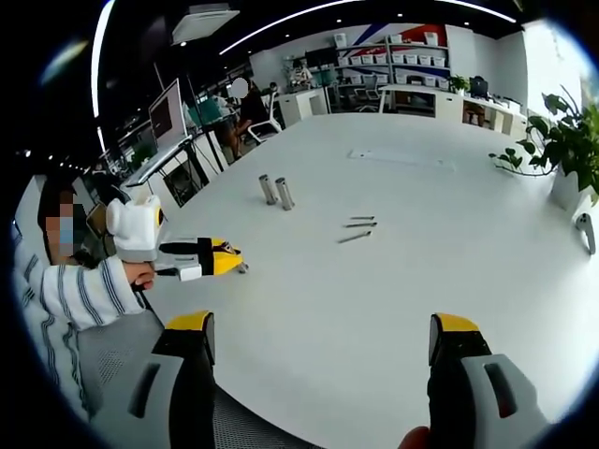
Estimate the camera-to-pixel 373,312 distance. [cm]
21.2

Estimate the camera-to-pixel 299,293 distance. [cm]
25.4

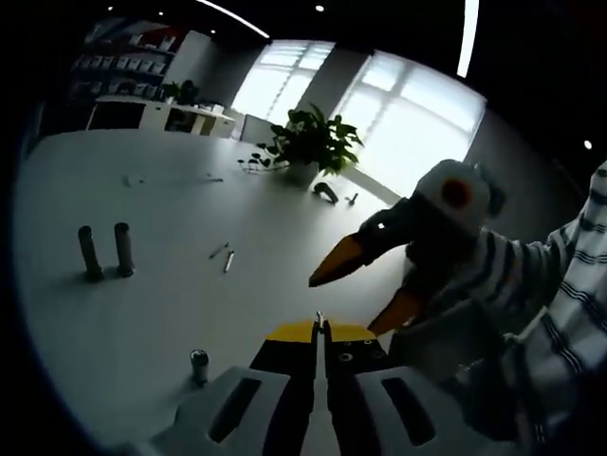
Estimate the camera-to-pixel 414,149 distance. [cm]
207.3

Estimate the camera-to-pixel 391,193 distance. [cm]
228.7

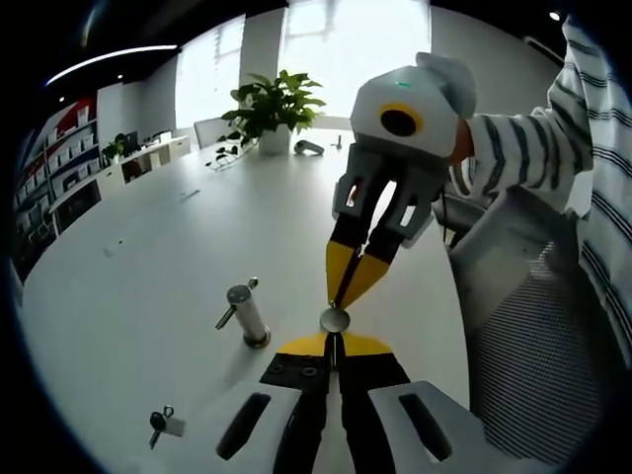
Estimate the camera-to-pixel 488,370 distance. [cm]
14.3

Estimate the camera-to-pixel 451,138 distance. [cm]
10.7

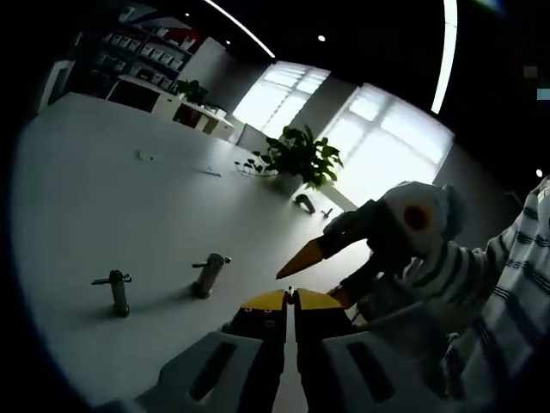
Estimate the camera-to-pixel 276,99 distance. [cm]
328.3

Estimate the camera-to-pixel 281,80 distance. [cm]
326.7

